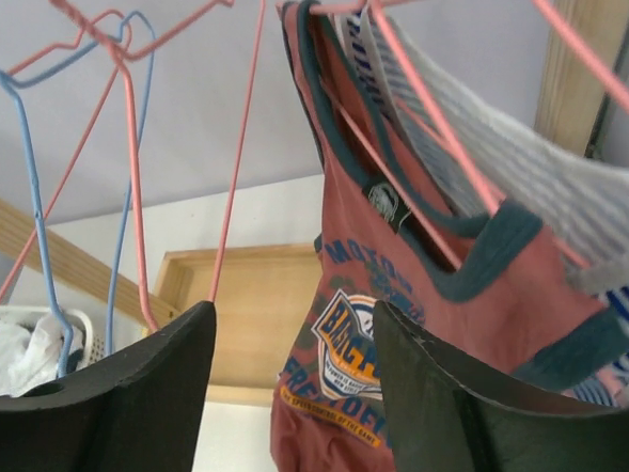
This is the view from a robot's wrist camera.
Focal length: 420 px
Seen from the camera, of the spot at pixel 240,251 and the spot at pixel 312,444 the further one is the spot at pixel 240,251.
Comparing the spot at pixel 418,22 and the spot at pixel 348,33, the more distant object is the spot at pixel 418,22.
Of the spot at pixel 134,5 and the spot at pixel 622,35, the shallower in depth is the spot at pixel 622,35.
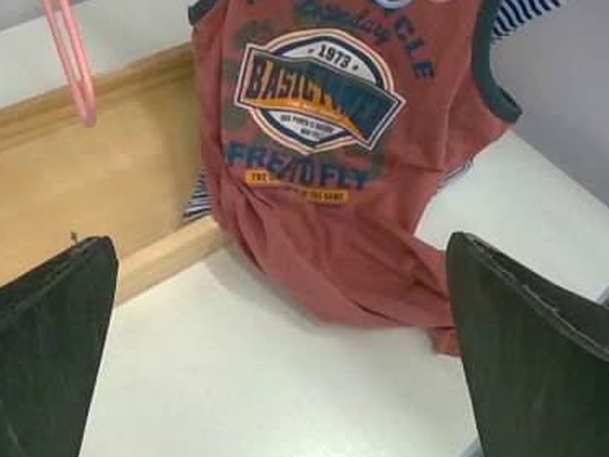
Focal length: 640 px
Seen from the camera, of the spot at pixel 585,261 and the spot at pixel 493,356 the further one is the spot at pixel 585,261.
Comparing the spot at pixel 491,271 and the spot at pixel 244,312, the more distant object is the spot at pixel 244,312.
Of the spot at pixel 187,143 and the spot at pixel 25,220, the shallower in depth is the spot at pixel 25,220.
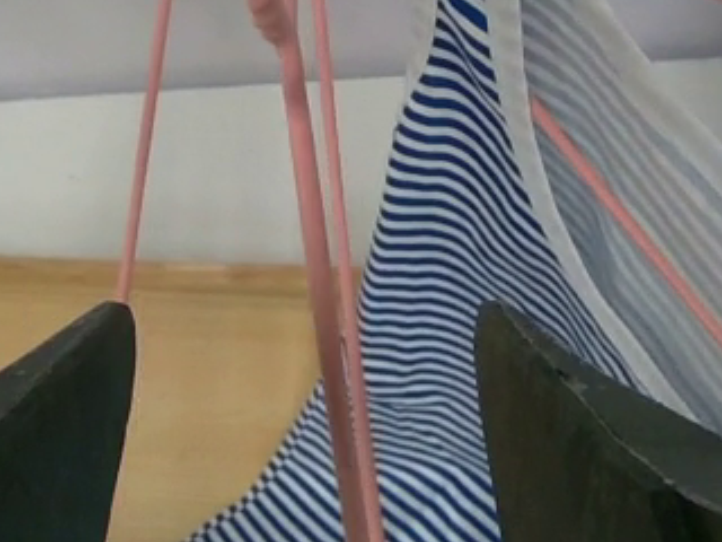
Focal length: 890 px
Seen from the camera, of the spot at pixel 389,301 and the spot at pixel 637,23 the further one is the spot at pixel 637,23.
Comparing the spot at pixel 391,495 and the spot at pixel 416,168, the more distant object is the spot at pixel 391,495.
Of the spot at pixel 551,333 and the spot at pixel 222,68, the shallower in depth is the spot at pixel 551,333.
